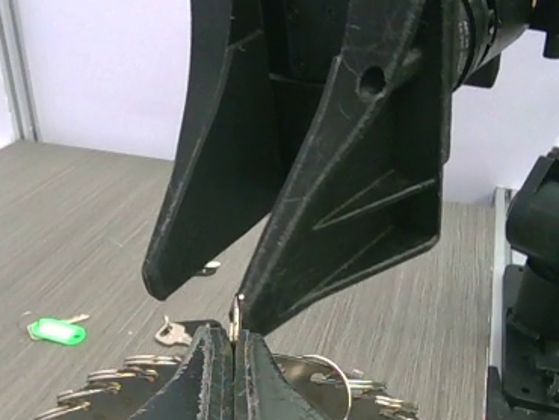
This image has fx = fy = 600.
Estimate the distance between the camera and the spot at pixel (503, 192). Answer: Somewhere near 76.6 centimetres.
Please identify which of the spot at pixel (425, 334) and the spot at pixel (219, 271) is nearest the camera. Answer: Should be the spot at pixel (425, 334).
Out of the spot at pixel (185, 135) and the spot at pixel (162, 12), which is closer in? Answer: That would be the spot at pixel (185, 135).
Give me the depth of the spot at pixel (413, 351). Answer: The camera is 48.2 centimetres from the spot at pixel (413, 351).
